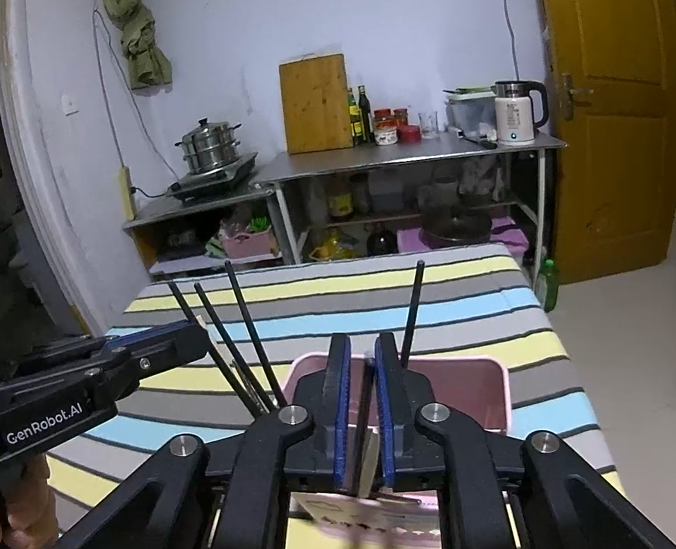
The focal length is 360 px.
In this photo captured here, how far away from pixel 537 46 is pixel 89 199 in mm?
2094

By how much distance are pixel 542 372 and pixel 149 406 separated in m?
0.500

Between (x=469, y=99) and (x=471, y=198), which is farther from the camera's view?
(x=471, y=198)

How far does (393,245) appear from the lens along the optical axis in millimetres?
1618

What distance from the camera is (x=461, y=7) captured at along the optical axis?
1.187 m

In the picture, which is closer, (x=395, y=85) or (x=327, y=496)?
(x=327, y=496)

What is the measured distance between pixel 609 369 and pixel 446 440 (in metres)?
1.411

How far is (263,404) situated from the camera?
20.7 cm

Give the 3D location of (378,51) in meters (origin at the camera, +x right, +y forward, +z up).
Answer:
(0.171, 1.350, 0.992)

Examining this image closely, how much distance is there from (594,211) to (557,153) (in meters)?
0.341

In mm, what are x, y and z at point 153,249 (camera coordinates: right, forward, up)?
(-876, 1517, 110)

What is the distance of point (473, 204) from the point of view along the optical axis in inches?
57.83

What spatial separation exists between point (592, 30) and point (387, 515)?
1.601m

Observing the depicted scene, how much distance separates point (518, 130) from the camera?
3.459ft

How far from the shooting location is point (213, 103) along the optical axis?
153.4 centimetres

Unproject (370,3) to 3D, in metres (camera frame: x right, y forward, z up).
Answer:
(0.128, 1.237, 1.199)

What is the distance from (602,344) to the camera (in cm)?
111.8

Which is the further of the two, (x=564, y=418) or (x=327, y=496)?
(x=564, y=418)

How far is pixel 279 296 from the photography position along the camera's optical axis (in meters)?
0.604

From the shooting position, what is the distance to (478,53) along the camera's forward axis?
50.88 inches

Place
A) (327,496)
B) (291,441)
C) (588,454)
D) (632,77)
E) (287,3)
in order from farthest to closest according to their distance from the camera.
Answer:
(287,3) → (632,77) → (588,454) → (327,496) → (291,441)

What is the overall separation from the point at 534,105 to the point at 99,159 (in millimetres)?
1741

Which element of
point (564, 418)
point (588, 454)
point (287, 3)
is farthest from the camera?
point (287, 3)
